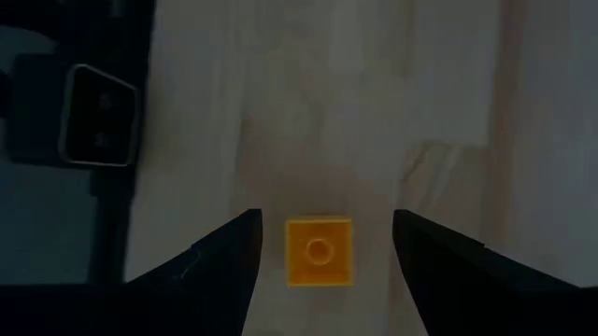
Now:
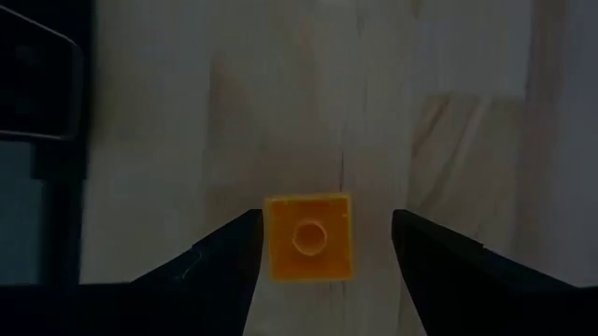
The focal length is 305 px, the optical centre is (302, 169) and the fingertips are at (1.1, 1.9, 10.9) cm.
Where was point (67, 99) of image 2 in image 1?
[128, 135]
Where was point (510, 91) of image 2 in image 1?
[475, 142]
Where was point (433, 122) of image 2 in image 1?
[415, 164]
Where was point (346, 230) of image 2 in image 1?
[346, 246]
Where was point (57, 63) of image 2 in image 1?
[124, 108]
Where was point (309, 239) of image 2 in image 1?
[318, 253]
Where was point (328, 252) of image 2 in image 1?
[332, 263]
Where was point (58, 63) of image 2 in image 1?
[124, 107]
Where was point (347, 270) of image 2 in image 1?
[346, 278]
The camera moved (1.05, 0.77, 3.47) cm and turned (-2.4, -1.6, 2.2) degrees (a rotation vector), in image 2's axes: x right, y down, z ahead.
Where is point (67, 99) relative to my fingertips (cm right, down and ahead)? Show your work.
Same point in image 1: (128, 135)
Lens distortion: small
Corrected for the turn = (128, 135) rotated by (2.4, 1.6, -2.2) degrees = (137, 129)
Disparity in x = 137 - 67 = 70 px
Pixels from centre = 137 - 302 = -165 px
Depth = (focal length × move right - pixels from centre × move ahead) / disparity = (305 × 1.05 - (-165) × 3.47) / 70 = (320.25 - (-572.55)) / 70 = 892.8 / 70 = 12.8 cm
Right of the camera ≈ -10.0 cm
Down from the camera ≈ -3.0 cm
Offset = (right, down, depth) - fingertips = (-10.0, -3.0, 12.8) - (1.1, 1.9, 10.9) = (-11.1, -4.9, 1.9) cm
If I closed now, would that point be between the fingertips? no
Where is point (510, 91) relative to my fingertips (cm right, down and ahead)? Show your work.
Same point in image 1: (475, 142)
Lens distortion: small
Corrected for the turn = (475, 142) rotated by (2.4, 1.6, -2.2) degrees = (486, 122)
Disparity in y = 122 - 91 = 31 px
Pixels from centre = 122 - 169 = -47 px
Depth = (focal length × move down - pixels from centre × move ahead) / disparity = (305 × 0.77 - (-47) × 3.47) / 31 = (234.85 - (-163.09)) / 31 = 397.94 / 31 = 12.8 cm
Right of the camera ≈ 8.9 cm
Down from the camera ≈ -3.3 cm
Offset = (right, down, depth) - fingertips = (8.9, -3.3, 12.8) - (1.1, 1.9, 10.9) = (7.8, -5.2, 1.9) cm
If I closed now, would that point be between the fingertips? no
